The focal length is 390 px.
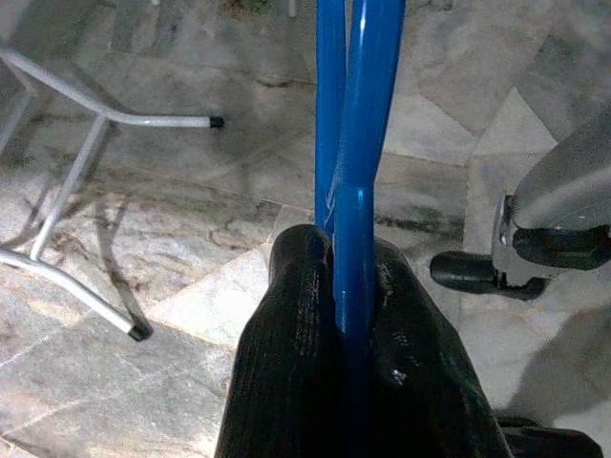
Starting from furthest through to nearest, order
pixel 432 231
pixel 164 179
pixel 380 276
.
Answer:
pixel 164 179, pixel 432 231, pixel 380 276

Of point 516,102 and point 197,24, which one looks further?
point 197,24

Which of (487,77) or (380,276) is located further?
(487,77)

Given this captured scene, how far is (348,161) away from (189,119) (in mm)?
864

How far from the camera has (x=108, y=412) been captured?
732 millimetres

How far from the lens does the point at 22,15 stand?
1.13 metres

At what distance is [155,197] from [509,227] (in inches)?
28.41

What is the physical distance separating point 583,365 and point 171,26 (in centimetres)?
118.5

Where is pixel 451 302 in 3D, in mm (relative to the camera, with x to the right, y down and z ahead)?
(253, 133, 689)

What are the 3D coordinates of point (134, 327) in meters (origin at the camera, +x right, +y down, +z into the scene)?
(-0.339, 0.192, 0.744)

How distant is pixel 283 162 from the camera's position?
84.0 cm

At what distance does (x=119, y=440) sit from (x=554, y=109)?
1.07m

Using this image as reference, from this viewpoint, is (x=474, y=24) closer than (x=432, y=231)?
No

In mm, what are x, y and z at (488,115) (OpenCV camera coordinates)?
(376, -237, 808)

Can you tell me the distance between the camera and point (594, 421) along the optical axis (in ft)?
1.99

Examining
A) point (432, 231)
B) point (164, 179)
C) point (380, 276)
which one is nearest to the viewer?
point (380, 276)

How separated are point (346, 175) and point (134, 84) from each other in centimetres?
107.8

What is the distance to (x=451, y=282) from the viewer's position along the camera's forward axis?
2.247ft

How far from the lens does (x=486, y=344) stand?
65.9 cm

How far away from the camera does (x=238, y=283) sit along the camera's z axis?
2.526 feet

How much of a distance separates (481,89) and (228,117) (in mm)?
568

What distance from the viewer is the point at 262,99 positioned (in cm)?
90.2

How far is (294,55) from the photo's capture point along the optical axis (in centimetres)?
92.7
